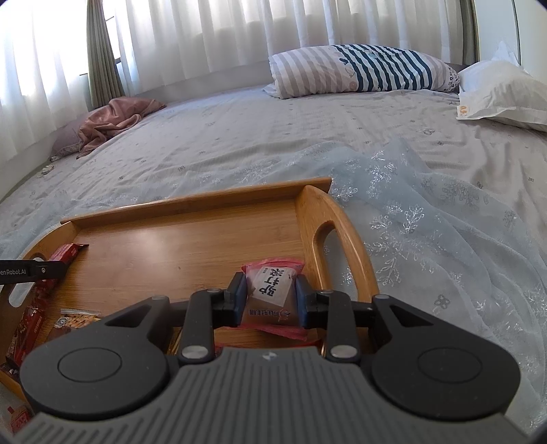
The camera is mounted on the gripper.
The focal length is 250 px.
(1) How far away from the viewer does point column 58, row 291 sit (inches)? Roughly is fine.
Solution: 8
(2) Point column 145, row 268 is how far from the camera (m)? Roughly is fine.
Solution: 0.21
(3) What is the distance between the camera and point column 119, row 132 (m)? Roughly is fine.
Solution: 0.89
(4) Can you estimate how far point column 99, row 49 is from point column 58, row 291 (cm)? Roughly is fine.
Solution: 162
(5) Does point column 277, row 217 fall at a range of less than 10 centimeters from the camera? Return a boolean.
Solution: false
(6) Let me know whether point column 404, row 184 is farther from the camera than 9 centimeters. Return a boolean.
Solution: true
